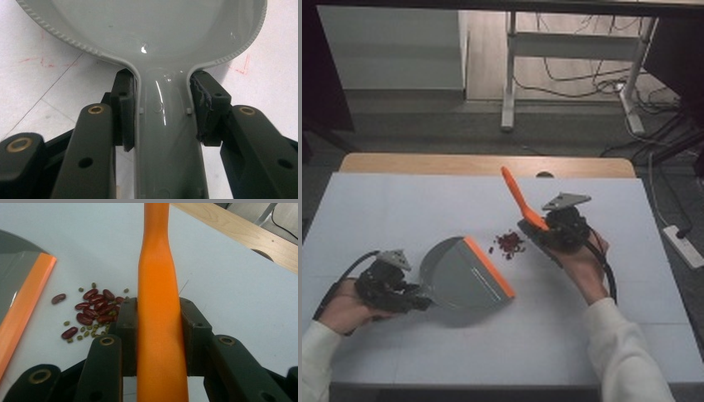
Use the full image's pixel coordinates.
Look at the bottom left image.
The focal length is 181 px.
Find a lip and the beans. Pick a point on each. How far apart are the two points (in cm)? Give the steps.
Lip: pixel (15, 323), depth: about 15.7 cm
Beans: pixel (93, 313), depth: about 17.3 cm
Difference in the image plane: about 6.5 cm
Depth difference = 17.3 - 15.7 = 1.6 cm
Straight-line distance = sqrt(difference in the image plane^2 + depth difference^2) = sqrt(6.5^2 + 1.6^2) = 6.7 cm
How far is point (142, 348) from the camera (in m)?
0.08
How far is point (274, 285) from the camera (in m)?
0.22
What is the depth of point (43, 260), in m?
0.20
